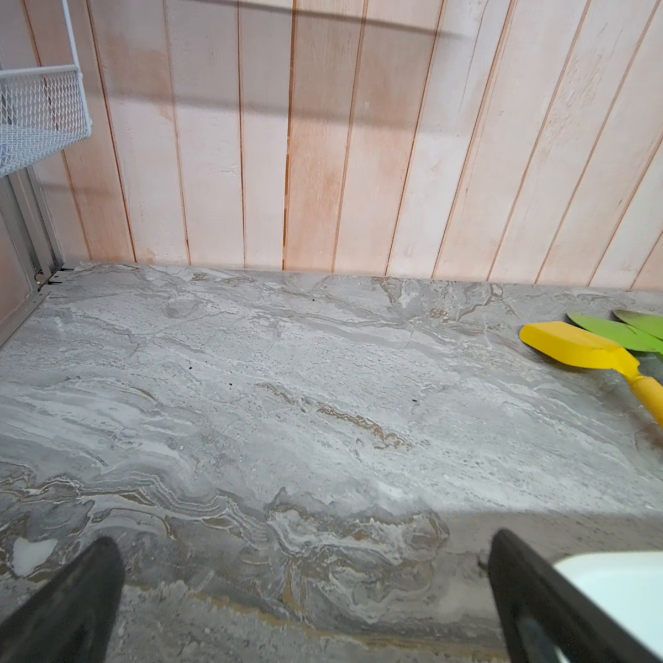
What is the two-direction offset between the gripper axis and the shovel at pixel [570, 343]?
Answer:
Go 230 millimetres to the right and 60 millimetres down.
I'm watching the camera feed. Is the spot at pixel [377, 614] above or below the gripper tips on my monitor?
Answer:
In the shot, the spot at pixel [377, 614] is below the gripper tips.
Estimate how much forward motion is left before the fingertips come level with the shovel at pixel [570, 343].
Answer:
222 millimetres or so.
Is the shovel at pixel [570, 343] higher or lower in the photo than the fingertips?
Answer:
In the photo, the shovel at pixel [570, 343] appears higher than the fingertips.
